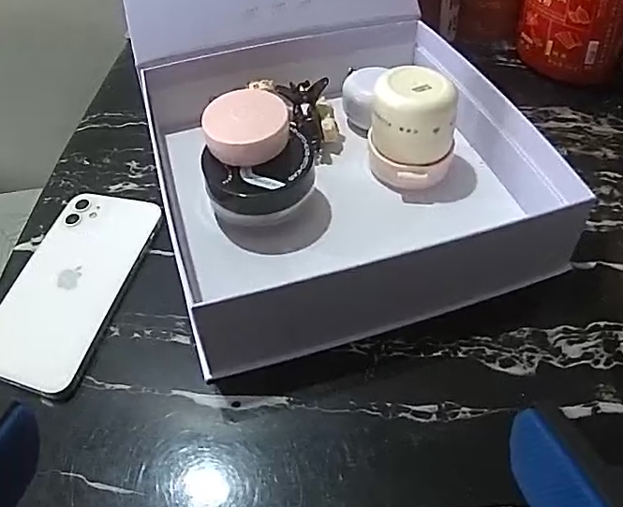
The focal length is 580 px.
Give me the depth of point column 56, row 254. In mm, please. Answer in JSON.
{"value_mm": 333}
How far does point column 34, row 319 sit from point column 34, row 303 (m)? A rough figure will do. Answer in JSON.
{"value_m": 0.01}
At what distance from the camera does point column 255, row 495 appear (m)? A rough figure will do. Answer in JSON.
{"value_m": 0.24}
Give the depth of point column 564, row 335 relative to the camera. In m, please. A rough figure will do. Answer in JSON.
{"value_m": 0.30}
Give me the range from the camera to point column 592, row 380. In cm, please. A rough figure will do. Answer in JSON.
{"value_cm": 28}
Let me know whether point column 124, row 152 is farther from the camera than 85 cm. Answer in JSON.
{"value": false}
